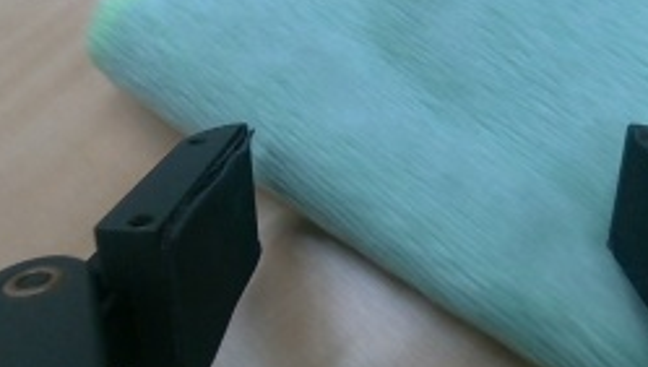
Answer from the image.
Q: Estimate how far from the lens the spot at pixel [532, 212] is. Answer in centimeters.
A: 9.4 centimeters
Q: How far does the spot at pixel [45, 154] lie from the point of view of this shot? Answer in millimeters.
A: 136 millimeters
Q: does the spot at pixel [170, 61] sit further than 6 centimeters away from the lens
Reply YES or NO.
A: YES
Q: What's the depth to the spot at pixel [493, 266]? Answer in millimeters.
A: 90 millimeters
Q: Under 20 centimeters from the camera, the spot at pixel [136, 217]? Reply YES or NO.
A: YES
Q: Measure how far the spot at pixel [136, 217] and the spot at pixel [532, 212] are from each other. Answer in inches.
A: 2.4 inches
